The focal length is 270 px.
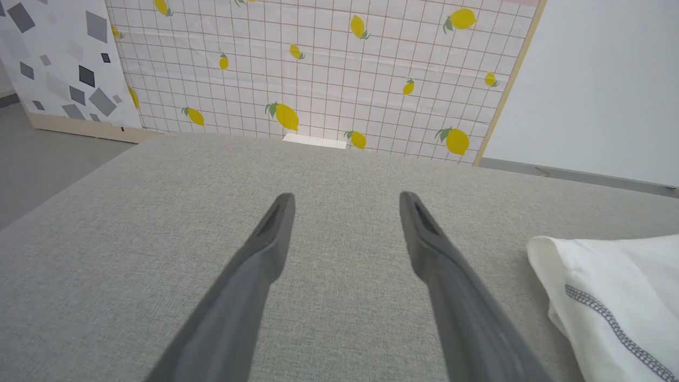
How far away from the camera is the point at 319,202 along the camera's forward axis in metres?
0.296

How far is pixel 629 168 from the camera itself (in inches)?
41.93

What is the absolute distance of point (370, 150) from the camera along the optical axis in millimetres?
937

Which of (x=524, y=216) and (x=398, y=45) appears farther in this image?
(x=398, y=45)

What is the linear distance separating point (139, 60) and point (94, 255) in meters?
0.927

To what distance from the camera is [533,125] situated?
100.7 cm

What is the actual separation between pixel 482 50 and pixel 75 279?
3.089 feet

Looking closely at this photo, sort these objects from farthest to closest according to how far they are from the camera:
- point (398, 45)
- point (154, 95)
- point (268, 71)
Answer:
1. point (154, 95)
2. point (268, 71)
3. point (398, 45)

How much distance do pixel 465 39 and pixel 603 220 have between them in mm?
612

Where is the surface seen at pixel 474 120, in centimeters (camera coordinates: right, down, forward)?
(43.8, -22.9, 85.1)

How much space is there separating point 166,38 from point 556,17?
1243 mm

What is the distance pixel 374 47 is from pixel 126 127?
99.3 cm

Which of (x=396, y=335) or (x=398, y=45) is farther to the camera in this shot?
(x=398, y=45)

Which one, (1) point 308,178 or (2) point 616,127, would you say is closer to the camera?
(1) point 308,178

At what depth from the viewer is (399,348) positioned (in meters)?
0.181

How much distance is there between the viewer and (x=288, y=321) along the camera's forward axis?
187mm

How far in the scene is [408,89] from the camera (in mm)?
818

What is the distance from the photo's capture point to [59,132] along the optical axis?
1075 millimetres

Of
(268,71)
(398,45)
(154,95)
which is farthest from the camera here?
(154,95)

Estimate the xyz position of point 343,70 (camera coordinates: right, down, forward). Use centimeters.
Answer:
(1.1, -37.4, 80.4)

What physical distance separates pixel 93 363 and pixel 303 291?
5.34 inches

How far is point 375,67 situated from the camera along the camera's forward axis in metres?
0.790

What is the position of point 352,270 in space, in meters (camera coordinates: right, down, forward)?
(0.011, 0.067, 0.226)
